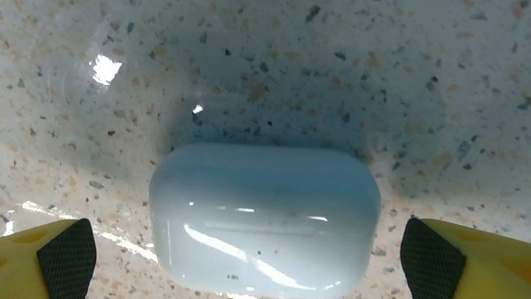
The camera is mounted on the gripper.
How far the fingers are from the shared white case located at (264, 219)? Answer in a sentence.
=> The Euclidean distance from the gripper fingertips to the shared white case located at (264, 219) is 0.9 cm.
